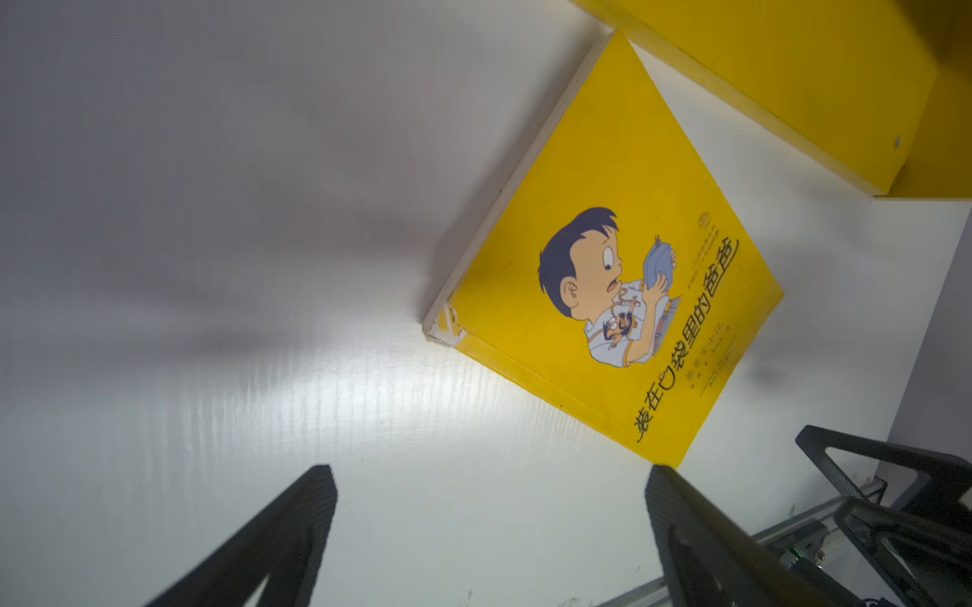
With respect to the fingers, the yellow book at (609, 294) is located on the right.
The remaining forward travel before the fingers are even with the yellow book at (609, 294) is 9 cm.
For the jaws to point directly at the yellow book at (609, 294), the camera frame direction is up.
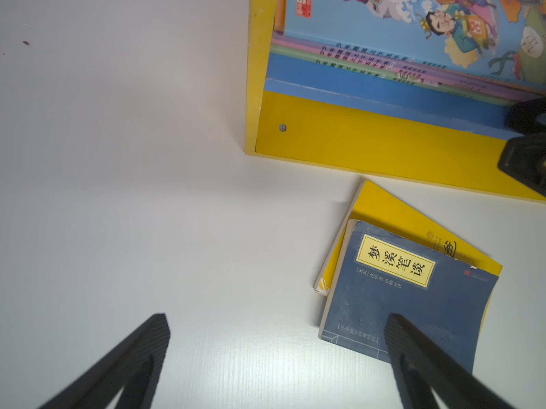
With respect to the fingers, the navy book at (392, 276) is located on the right.
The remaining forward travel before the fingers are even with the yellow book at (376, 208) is 19 cm.
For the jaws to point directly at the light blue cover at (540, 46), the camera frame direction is up.
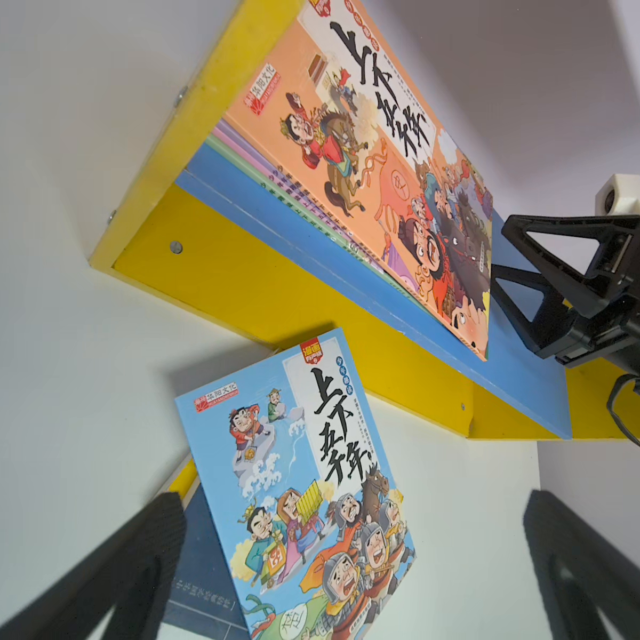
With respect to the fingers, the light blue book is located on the left.
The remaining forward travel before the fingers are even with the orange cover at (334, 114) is 16 cm.
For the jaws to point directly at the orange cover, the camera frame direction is up.
